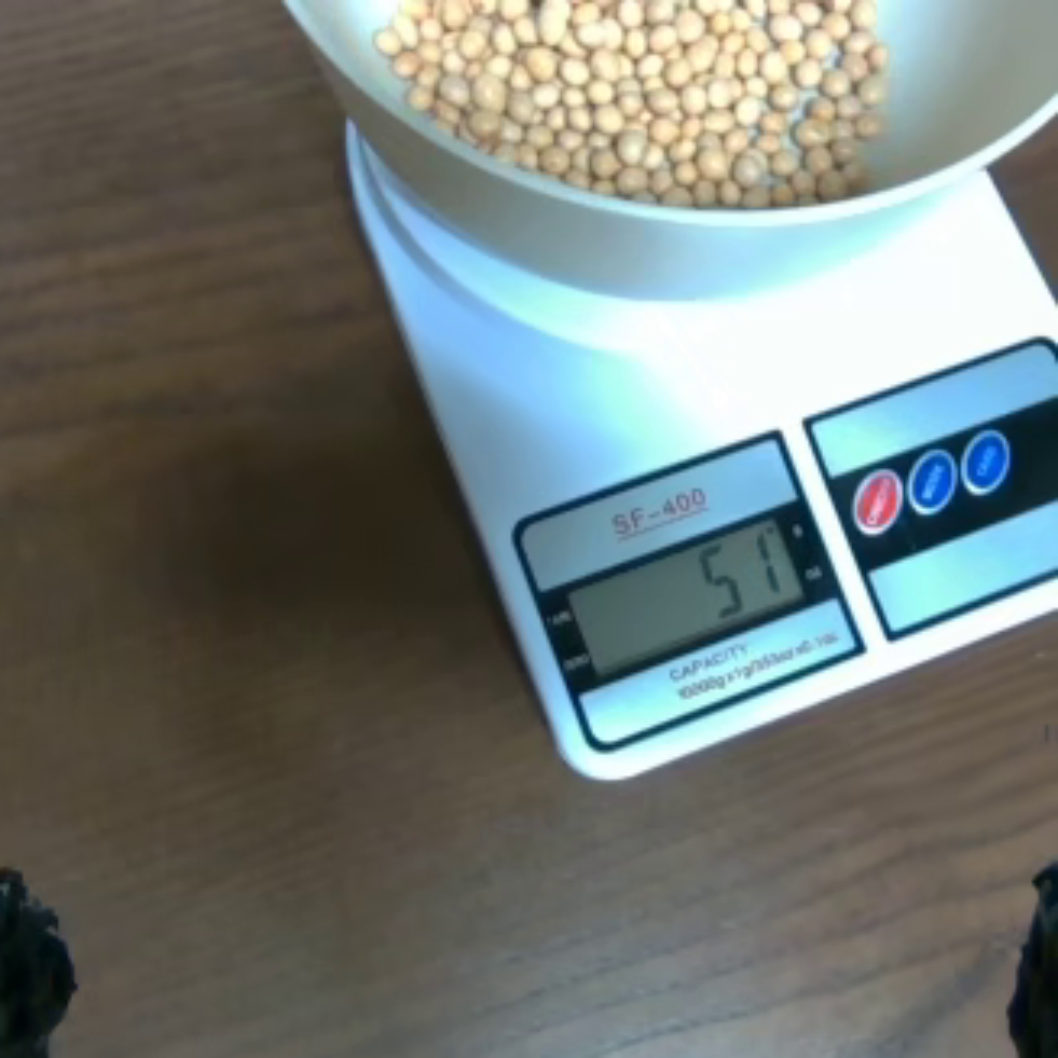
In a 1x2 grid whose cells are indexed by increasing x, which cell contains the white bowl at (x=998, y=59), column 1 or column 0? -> column 1
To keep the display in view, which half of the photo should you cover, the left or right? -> left
